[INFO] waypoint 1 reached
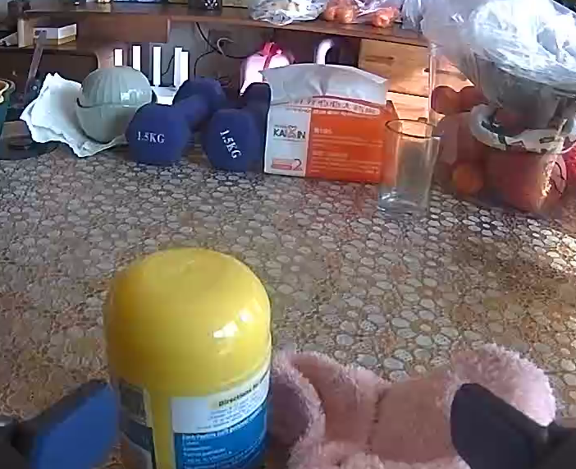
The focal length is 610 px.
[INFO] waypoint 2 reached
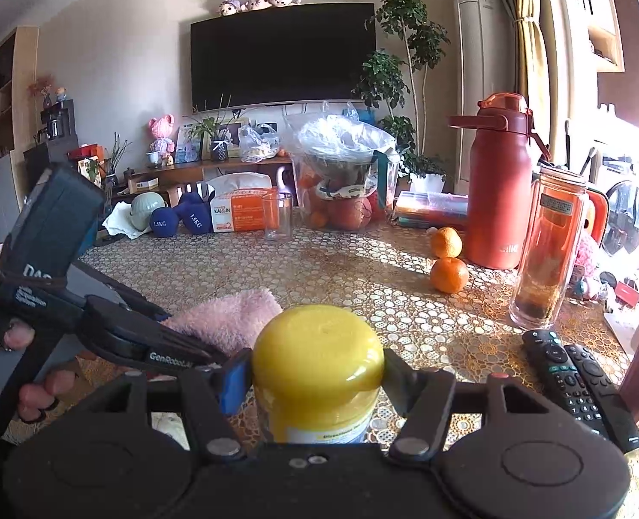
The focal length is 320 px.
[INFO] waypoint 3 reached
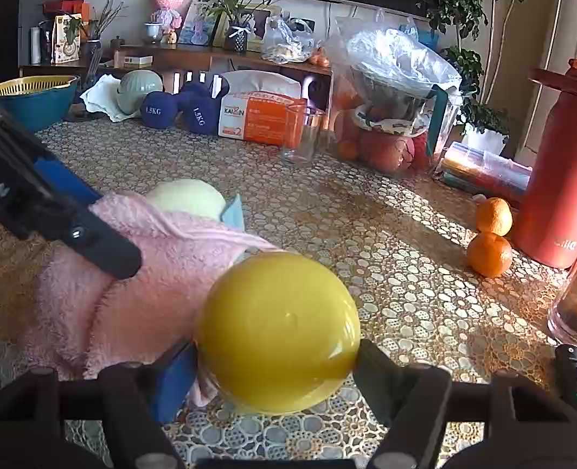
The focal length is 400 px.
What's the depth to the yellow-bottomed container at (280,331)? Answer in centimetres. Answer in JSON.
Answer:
{"answer_cm": 12.2}
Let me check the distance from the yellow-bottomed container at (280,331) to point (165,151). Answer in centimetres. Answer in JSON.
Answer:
{"answer_cm": 48.7}
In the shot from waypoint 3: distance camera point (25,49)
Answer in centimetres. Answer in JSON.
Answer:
{"answer_cm": 207.2}
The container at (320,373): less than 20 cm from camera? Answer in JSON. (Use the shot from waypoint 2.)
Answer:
{"answer": true}
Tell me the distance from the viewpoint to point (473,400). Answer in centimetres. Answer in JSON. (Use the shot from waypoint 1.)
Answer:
{"answer_cm": 11.4}
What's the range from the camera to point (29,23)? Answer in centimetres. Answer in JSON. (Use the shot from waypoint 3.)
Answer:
{"answer_cm": 200.5}
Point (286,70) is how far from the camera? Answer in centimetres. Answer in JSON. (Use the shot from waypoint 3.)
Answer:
{"answer_cm": 178.9}
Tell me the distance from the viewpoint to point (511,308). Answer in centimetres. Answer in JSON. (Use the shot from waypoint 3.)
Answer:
{"answer_cm": 34.3}
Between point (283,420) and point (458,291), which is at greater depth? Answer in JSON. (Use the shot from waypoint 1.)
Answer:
{"answer": "point (458,291)"}
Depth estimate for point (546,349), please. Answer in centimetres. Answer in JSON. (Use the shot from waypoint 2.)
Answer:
{"answer_cm": 24.1}
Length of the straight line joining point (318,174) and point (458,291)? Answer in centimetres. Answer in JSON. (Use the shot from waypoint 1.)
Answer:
{"answer_cm": 21.6}
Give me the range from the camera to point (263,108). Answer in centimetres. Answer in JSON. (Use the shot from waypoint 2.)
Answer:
{"answer_cm": 190.6}
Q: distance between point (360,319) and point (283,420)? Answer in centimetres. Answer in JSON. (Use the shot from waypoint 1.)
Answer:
{"answer_cm": 15.0}
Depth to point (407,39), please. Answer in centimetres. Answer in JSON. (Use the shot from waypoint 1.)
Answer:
{"answer_cm": 168.1}
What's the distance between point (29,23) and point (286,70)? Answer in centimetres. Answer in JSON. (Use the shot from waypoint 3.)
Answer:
{"answer_cm": 183.2}
